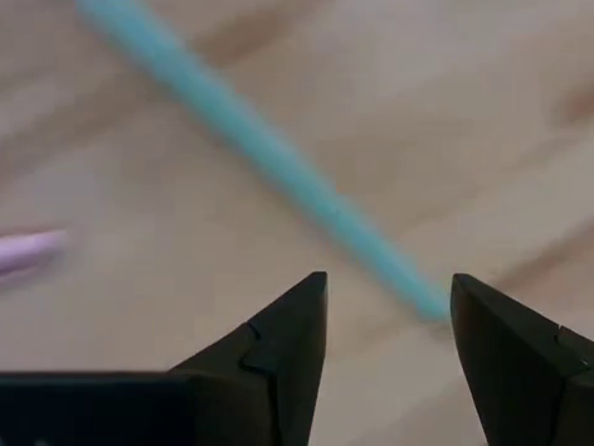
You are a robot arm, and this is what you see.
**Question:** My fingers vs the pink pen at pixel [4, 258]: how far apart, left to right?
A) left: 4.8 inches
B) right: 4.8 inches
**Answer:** A

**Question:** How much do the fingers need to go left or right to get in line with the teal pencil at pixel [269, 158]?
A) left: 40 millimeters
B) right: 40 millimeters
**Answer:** A

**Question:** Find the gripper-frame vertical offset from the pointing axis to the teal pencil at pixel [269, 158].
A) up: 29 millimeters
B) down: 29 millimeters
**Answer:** A

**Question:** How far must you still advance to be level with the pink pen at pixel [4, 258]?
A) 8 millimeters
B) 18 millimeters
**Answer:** B

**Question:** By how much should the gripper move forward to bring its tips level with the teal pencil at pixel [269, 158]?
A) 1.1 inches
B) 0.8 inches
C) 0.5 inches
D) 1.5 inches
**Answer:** D

